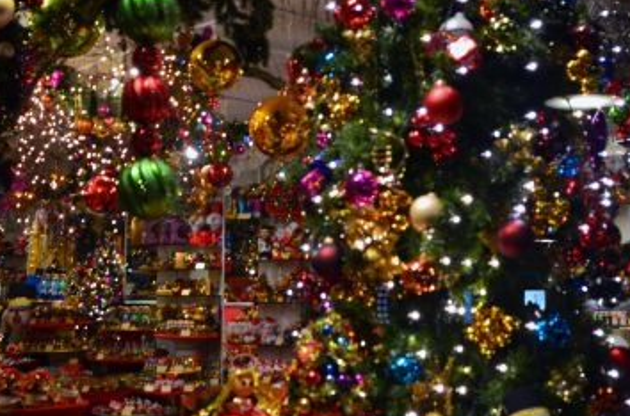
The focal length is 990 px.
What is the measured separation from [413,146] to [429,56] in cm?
34

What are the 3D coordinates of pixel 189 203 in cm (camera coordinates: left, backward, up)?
(100, -786, 4)

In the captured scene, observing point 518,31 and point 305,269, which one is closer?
point 518,31

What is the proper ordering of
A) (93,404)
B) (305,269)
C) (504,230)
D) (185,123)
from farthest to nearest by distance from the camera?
(93,404), (185,123), (305,269), (504,230)

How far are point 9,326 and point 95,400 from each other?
116 centimetres

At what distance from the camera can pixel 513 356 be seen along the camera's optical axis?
3577 mm

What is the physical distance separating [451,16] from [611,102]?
29.6 inches

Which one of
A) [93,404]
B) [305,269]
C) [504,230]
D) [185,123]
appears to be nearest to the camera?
[504,230]

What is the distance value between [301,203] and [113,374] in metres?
4.43

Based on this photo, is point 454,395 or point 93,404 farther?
point 93,404

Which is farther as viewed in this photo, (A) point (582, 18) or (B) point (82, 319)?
(B) point (82, 319)

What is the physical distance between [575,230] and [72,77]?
1.94m

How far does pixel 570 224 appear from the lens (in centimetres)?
373

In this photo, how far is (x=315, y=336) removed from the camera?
3830 mm

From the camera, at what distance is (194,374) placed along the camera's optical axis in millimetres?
8039

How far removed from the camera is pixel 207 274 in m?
8.74

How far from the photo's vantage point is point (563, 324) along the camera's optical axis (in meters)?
3.63

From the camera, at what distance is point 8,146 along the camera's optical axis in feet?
8.47

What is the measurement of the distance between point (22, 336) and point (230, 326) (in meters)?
1.67

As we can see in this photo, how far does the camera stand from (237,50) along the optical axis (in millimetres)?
3428

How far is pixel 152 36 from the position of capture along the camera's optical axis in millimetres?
2255

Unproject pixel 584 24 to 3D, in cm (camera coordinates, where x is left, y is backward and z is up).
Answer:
(-106, -385, 72)

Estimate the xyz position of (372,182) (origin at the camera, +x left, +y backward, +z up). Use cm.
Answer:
(-20, -348, 9)
